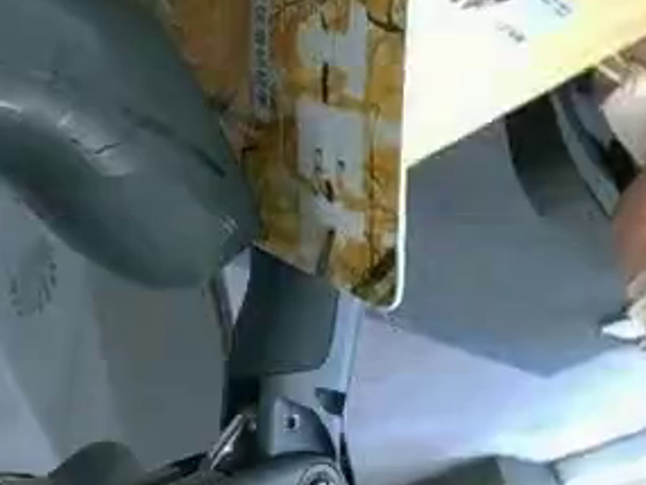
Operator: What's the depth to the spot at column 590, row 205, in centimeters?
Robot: Approx. 99.9 cm
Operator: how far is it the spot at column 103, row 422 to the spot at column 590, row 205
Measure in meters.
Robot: Approx. 0.599 m
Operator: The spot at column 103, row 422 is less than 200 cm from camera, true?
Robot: Yes
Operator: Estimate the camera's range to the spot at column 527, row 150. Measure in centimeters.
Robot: Approx. 98.5 cm
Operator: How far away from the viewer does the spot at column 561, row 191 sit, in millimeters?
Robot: Approx. 990 mm
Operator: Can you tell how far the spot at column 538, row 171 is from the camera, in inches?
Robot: Approx. 38.7 in
